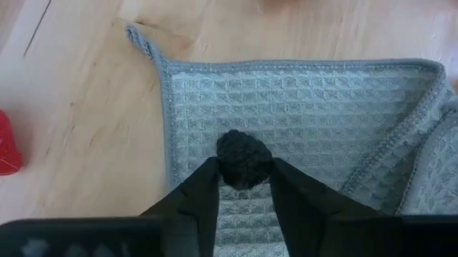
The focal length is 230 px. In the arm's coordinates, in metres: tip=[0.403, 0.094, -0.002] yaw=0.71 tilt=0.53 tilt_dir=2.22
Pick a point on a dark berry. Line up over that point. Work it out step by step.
Dark berry: at (243, 158)
Where the gripper would land: (250, 166)
Gap right in the image ≈ -0.005 m
Gap up in the image ≈ 0.004 m
Image right, in the arm's axes = (cos(yaw), sin(yaw)) = (cos(0.71), sin(0.71)) = (0.758, 0.652)
Image up, in the arm's axes = (-sin(yaw), cos(yaw)) = (-0.652, 0.758)
Move = gap right × image right + gap up × image up = -0.005 × (0.758, 0.652) + 0.004 × (-0.652, 0.758) = (-0.006, 0.000) m
Target = tip + move = (0.403, 0.094) + (-0.006, 0.000) = (0.397, 0.094) m
Length of the move = √((-0.006)² + 0.000²) = 0.006 m
Lined up to begin with (within 0.02 m)? 0.006 < 0.02, so yes
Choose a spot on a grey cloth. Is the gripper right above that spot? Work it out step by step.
Grey cloth: at (323, 115)
Where the gripper would land: (250, 166)
Gap right in the image ≈ 0.036 m
Gap up in the image ≈ 0.025 m
Image right, in the arm's axes = (cos(yaw), sin(yaw)) = (cos(0.71), sin(0.71)) = (0.758, 0.652)
Image up, in the arm's axes = (-sin(yaw), cos(yaw)) = (-0.652, 0.758)
Move = gap right × image right + gap up × image up = 0.036 × (0.758, 0.652) + 0.025 × (-0.652, 0.758) = (0.011, 0.042) m
Target = tip + move = (0.403, 0.094) + (0.011, 0.042) = (0.414, 0.136) m
Length of the move = √(0.011² + 0.042²) = 0.043 m
Lined up (within 0.02 m)? 0.043 ≥ 0.02, so no
